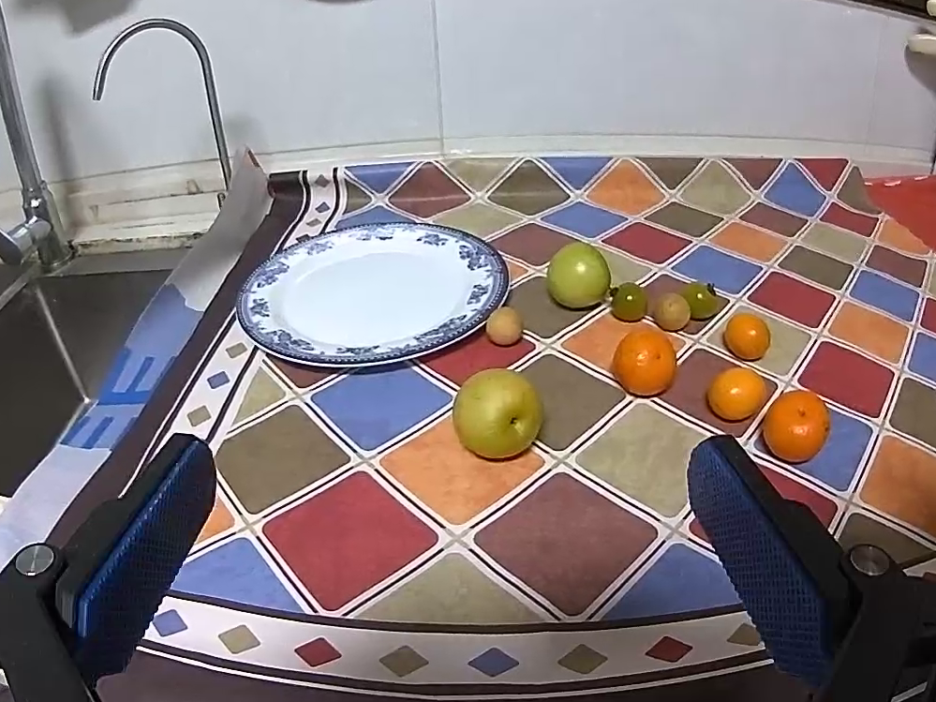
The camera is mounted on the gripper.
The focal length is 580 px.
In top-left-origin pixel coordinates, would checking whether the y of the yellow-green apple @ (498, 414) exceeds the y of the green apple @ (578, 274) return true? Yes
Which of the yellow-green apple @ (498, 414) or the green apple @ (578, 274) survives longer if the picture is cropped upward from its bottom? The green apple
